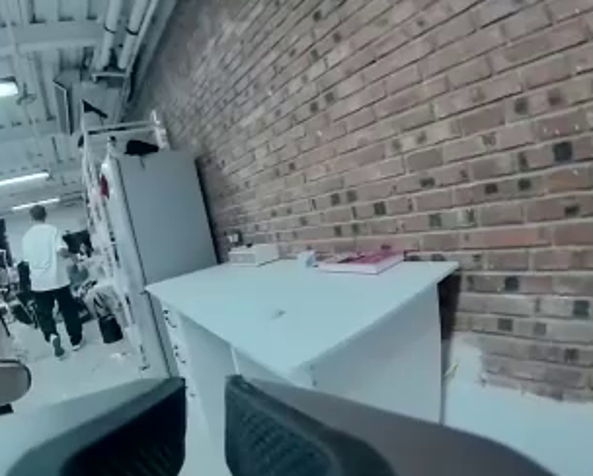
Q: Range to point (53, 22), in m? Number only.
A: 1.50
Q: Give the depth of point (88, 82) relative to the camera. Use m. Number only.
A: 2.13
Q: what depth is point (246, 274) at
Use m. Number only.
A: 1.24
